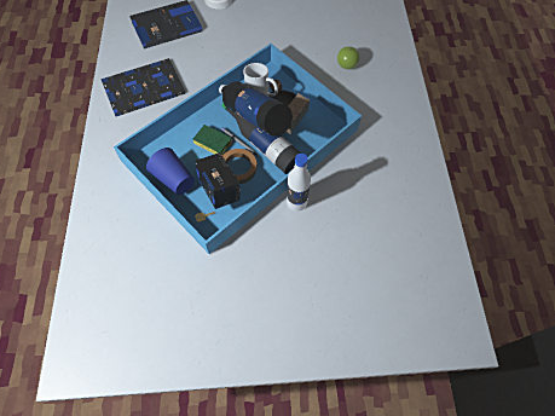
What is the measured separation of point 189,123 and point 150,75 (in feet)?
0.76

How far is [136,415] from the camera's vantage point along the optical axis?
72.79 inches

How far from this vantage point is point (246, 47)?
1562 mm

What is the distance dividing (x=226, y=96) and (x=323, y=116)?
320 mm

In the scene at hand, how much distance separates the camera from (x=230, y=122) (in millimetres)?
1417

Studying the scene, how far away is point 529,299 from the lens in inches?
81.06

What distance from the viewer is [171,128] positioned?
1403 millimetres

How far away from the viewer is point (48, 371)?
110.0cm

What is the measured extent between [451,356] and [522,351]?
371 mm

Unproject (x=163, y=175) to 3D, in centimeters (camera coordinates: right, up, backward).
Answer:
(-30.8, 8.7, -124.9)

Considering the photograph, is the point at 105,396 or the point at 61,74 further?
the point at 61,74

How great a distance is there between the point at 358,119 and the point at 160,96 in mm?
627

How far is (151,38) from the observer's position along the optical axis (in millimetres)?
1541

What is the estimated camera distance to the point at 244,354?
43.97 inches

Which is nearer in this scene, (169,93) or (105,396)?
(105,396)

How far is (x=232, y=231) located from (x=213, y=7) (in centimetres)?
89.0

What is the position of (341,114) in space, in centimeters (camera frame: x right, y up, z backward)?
(20.2, 29.5, -141.3)

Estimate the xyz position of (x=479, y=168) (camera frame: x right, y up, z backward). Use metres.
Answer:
(1.079, 0.209, -2.368)

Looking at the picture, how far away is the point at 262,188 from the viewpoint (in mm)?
1316

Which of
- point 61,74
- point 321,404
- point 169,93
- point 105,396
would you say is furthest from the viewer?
point 61,74

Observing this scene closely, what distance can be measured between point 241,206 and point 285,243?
0.552 ft

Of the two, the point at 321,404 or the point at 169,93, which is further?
the point at 321,404

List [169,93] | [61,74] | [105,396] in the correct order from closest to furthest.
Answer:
[105,396], [169,93], [61,74]
